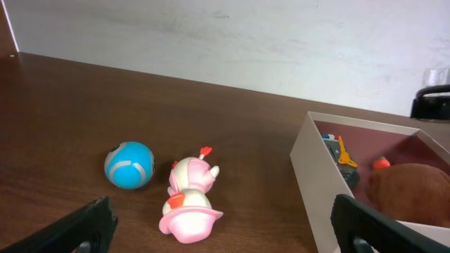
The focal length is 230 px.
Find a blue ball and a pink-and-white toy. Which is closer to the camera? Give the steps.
Blue ball: pixel (130, 159), depth ≈ 26.6 cm
Pink-and-white toy: pixel (190, 217), depth ≈ 22.8 cm
Depths: 22.8 < 26.6
Closer to the camera: pink-and-white toy
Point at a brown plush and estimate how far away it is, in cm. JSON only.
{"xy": [408, 187], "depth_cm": 29.6}
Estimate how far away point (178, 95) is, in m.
0.54
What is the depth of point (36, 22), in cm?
56.2
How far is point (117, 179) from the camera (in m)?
0.26
